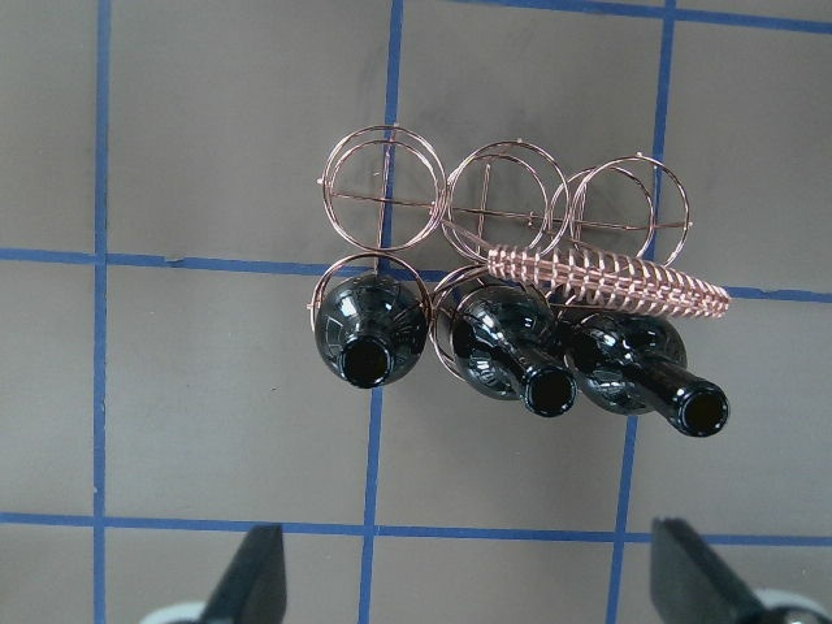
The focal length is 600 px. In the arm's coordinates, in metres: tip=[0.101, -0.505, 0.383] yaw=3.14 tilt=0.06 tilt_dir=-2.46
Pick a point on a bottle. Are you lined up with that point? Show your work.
Bottle: at (371, 321)
Going straight down, the gripper lands at: (414, 353)
Error right in the image ≈ -0.031 m
Error up in the image ≈ 0.043 m
Image right, in the arm's axes = (cos(yaw), sin(yaw)) = (cos(3.14), sin(3.14)) = (-1.000, 0.002)
Image up, in the arm's axes = (-sin(yaw), cos(yaw)) = (-0.002, -1.000)
Move = error right × image right + error up × image up = -0.031 × (-1.000, 0.002) + 0.043 × (-0.002, -1.000) = (0.031, -0.043) m
Target = tip + move = (0.101, -0.505) + (0.031, -0.043) = (0.132, -0.548) m
Distance to move = √(0.031² + (-0.043)²) = 0.053 m
Lined up (within 0.02 m)? 0.053 ≥ 0.02, so no
